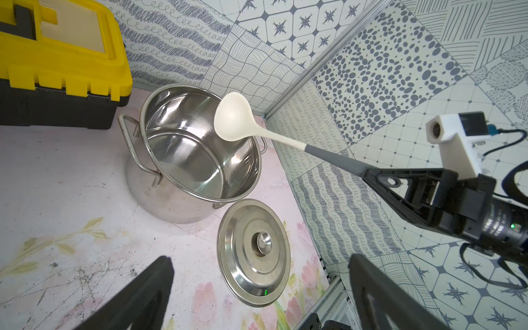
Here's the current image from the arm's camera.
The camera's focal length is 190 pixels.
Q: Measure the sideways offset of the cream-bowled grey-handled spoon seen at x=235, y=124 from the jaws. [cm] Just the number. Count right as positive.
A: -4.0
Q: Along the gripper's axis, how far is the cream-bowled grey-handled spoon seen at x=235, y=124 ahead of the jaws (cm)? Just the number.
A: 23.1
